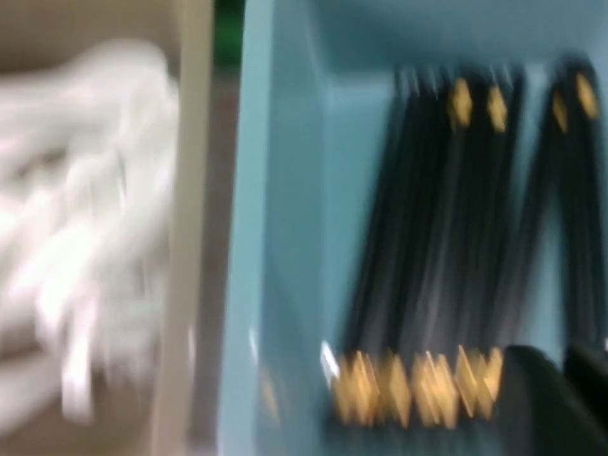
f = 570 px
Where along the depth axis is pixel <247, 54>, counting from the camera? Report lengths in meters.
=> ~0.247 meters
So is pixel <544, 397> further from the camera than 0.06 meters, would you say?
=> yes
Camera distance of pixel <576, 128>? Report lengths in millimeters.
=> ~302 millimeters
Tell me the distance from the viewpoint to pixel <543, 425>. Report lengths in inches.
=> ~3.2 inches
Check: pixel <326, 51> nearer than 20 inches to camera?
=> yes
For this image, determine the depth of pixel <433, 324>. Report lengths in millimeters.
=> ~270 millimeters
